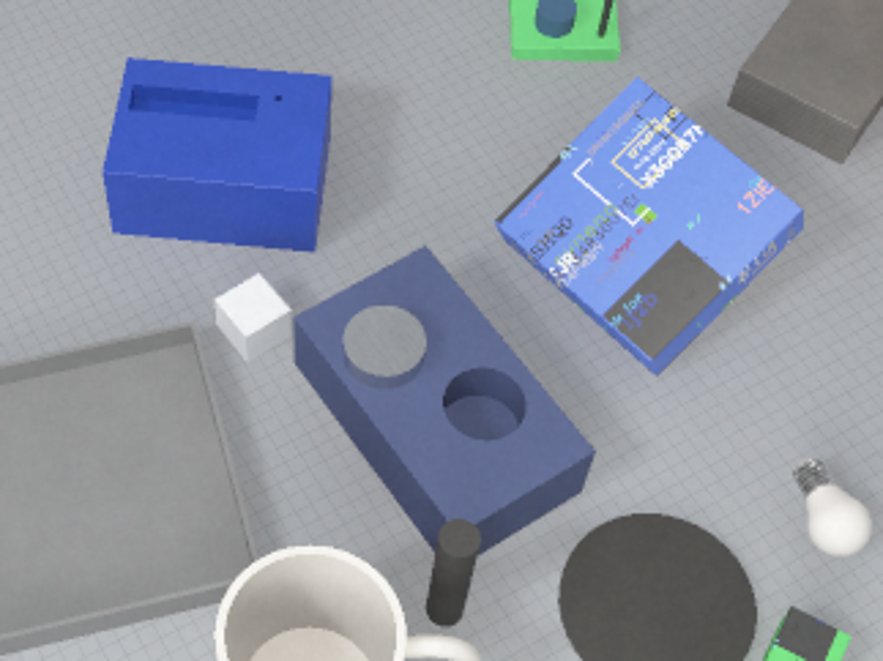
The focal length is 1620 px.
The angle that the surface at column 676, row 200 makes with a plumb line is 67°.
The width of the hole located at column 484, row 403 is 4.3 centimeters.
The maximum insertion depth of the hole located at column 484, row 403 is 3.0 centimeters.
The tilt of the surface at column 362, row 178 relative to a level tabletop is 0°.
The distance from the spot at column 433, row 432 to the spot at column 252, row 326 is 12.1 centimeters.
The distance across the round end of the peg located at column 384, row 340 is 4.3 centimeters.
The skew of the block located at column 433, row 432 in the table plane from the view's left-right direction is 55°.
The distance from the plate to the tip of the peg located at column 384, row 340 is 1.4 centimeters.
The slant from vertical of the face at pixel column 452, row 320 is 90°.
